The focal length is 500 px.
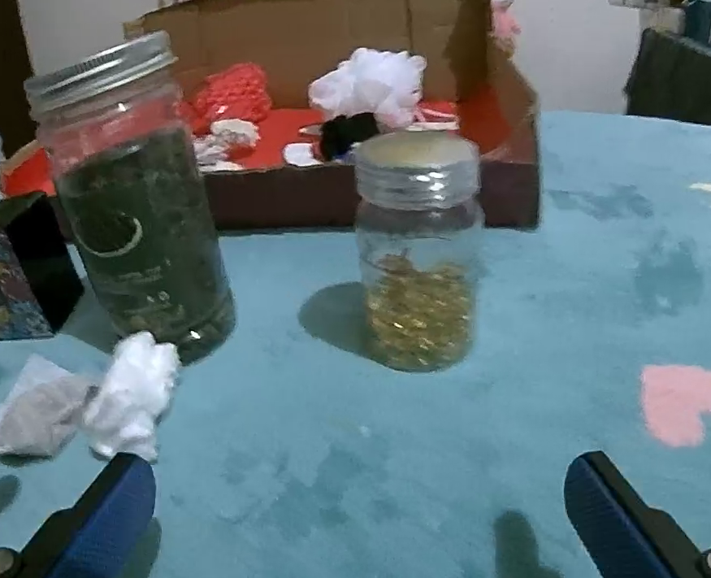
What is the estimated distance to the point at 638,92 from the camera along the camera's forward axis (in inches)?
42.16

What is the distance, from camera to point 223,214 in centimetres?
27.6

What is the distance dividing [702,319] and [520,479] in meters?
0.12

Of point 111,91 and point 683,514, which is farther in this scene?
point 111,91

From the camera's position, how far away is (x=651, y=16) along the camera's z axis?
3.193 ft

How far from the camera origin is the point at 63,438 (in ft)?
0.53

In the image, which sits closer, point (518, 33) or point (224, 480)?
point (224, 480)

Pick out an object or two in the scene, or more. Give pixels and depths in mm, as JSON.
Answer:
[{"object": "teal bench", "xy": [641, 279], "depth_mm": 212}, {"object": "tall dark jar", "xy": [136, 197], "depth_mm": 157}, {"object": "white wad", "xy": [132, 397], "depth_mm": 158}]

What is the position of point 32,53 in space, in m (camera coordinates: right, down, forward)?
(-1.067, -0.796, 1.262)

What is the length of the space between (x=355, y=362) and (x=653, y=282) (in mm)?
148

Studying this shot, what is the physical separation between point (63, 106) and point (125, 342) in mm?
91

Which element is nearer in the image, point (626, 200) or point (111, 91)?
point (111, 91)

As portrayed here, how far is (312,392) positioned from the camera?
177 mm

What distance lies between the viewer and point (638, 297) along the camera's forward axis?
20.2 centimetres

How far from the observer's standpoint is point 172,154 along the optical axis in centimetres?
16.2

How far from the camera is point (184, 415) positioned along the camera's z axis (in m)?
0.17

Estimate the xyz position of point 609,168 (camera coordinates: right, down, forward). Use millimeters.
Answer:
(183, -89, 320)

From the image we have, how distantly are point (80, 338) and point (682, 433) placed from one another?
0.856ft
